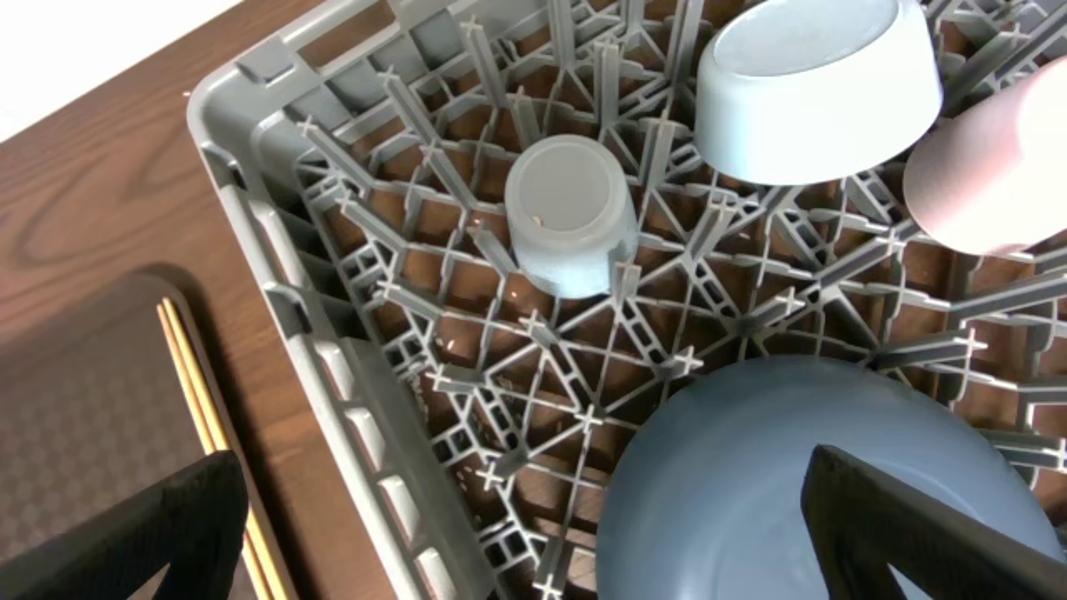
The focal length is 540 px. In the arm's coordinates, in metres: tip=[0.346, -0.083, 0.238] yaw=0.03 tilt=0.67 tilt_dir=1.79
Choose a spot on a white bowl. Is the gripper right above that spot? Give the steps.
White bowl: at (817, 75)
Going straight down, the gripper lands at: (587, 446)
Gap right in the picture ~ 0.107 m
Gap up in the picture ~ 0.159 m
Picture right, in the arm's axes = (cos(yaw), sin(yaw)) = (cos(0.03), sin(0.03)) = (1.000, 0.030)
Picture up, in the arm's axes = (-sin(yaw), cos(yaw)) = (-0.030, 1.000)
Move = gap right * picture right + gap up * picture up = 0.107 * (1.000, 0.030) + 0.159 * (-0.030, 1.000) = (0.102, 0.162) m
Target = tip + move = (0.346, -0.083) + (0.102, 0.162) = (0.448, 0.079) m
Length of the move = sqrt(0.102**2 + 0.162**2) = 0.191 m
Lined up (within 0.02 m)? 0.191 >= 0.02, so no
